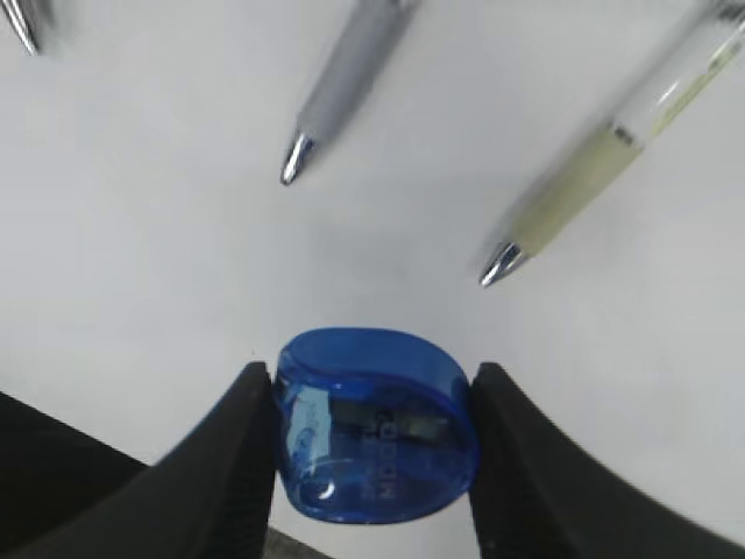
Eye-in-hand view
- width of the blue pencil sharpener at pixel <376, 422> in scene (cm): 3.6
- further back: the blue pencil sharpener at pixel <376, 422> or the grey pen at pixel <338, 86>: grey pen
